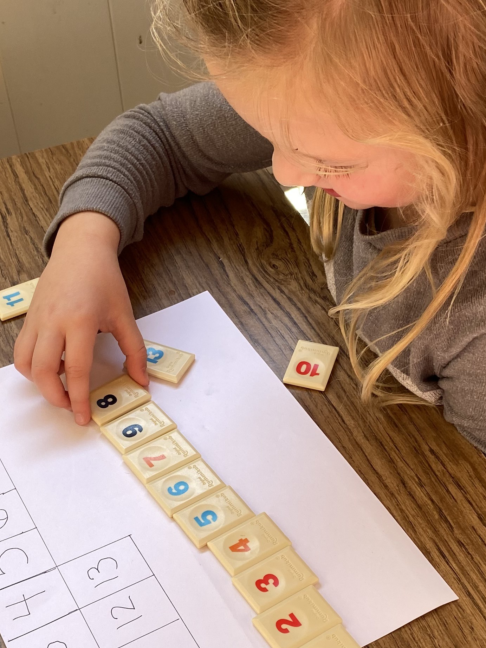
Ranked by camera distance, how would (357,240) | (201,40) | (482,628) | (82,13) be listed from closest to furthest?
1. (482,628)
2. (201,40)
3. (357,240)
4. (82,13)

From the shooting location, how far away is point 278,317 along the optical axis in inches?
29.1

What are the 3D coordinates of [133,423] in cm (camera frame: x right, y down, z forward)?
(-8, 7, 66)

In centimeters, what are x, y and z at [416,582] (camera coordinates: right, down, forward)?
(10, 15, 55)

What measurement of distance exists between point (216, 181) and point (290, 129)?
250 mm

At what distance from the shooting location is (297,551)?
57cm

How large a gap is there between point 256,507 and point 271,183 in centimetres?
37

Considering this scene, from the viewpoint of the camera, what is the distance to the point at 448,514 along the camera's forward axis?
59cm

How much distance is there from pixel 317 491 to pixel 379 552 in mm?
61

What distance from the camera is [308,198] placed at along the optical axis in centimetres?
87

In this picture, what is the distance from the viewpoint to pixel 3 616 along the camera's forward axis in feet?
1.76

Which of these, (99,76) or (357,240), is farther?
(99,76)

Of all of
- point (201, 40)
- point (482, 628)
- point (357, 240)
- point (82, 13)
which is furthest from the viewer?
point (82, 13)

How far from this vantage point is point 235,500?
599 millimetres

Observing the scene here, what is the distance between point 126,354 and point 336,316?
17 cm

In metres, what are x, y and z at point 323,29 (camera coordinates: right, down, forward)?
(0.05, -0.17, 0.58)

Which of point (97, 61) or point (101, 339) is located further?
point (97, 61)

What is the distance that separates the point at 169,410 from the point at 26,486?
12cm

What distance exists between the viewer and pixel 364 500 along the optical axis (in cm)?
60

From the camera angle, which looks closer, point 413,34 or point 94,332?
point 413,34

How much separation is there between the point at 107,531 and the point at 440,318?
0.93 ft

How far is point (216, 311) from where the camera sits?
748 mm

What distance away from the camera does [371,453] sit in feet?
2.07
